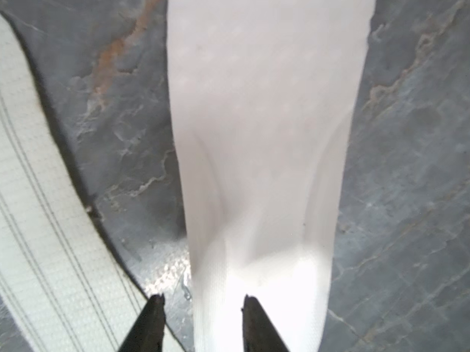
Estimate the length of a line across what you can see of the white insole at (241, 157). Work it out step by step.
Actual size ≈ 7.1 cm
Opposite edges: (177, 153), (343, 165)
Size in the image = sqrt((343 - 177)^2 + (165 - 153)^2) = 166 px
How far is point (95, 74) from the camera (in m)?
0.102
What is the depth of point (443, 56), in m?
0.099
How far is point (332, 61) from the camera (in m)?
0.097
